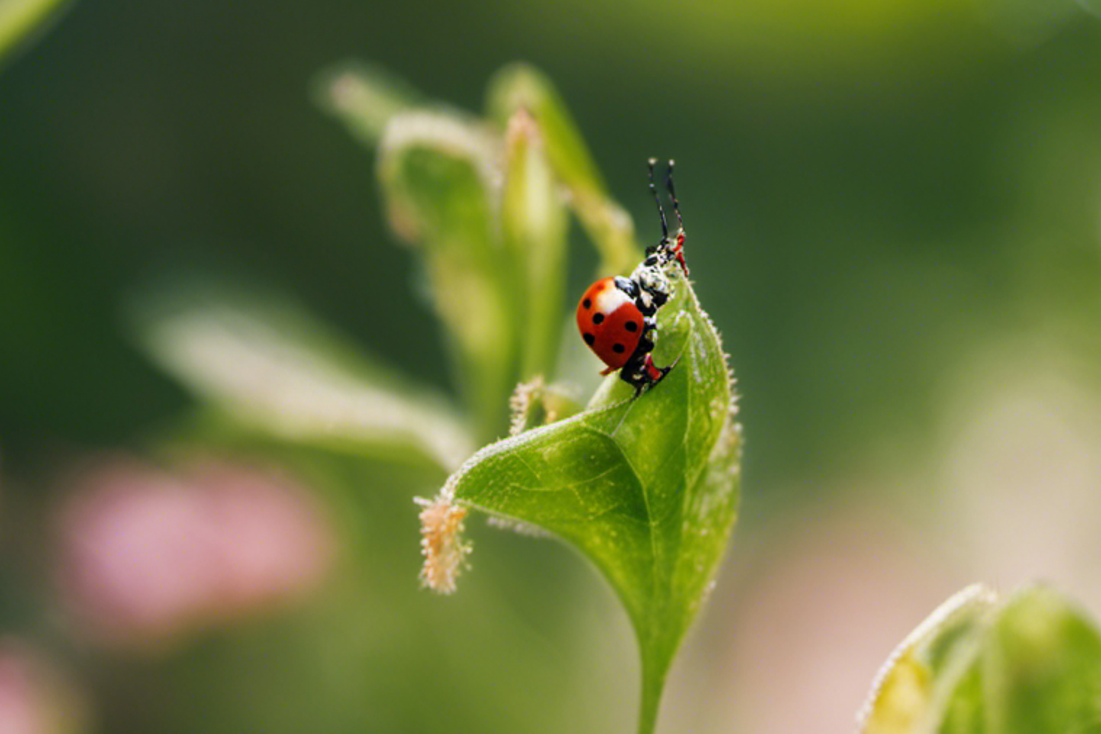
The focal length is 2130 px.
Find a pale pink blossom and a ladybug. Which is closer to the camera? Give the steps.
Pale pink blossom: at (186, 546), depth: about 18.7 cm
Ladybug: at (636, 302), depth: about 10.5 cm
Comparison: 10.5 < 18.7
Closer to the camera: ladybug
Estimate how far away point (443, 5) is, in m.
0.246
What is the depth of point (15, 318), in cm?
21.9
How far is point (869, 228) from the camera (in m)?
0.257
